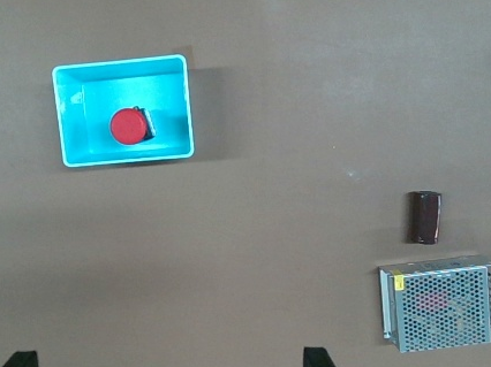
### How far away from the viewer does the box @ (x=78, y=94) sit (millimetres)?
Roughly 533 mm

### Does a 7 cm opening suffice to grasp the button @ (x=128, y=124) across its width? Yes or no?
Yes

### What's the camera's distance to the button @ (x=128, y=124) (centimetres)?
Roughly 47.4 cm

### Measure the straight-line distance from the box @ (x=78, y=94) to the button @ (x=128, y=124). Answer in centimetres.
Roughly 10.1 cm

